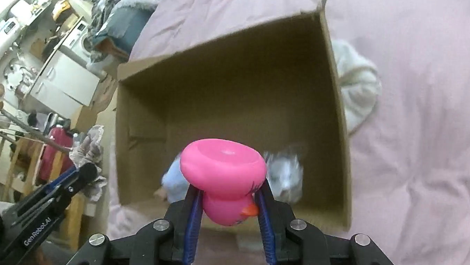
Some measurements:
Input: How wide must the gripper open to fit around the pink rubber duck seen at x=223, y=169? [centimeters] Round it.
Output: 3
